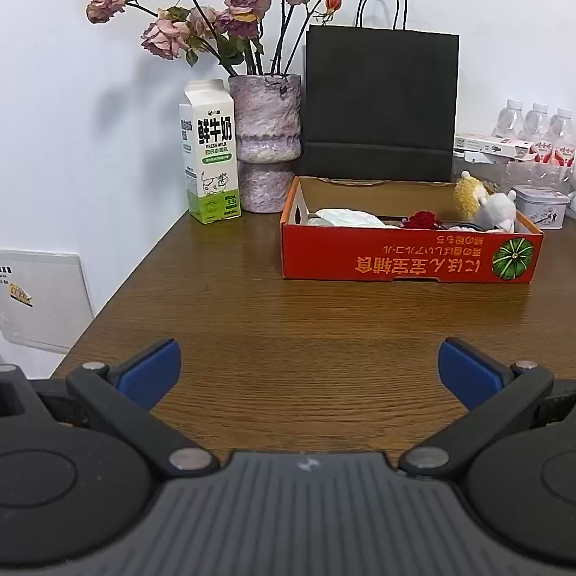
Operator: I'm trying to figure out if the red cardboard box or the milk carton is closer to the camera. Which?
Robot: red cardboard box
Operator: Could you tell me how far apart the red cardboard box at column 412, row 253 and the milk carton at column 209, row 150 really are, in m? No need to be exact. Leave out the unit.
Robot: 0.36
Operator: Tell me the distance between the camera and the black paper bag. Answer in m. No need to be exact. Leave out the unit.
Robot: 0.63
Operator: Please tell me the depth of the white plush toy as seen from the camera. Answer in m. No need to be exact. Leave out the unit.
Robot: 0.49
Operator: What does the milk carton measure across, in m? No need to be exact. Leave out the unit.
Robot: 0.09
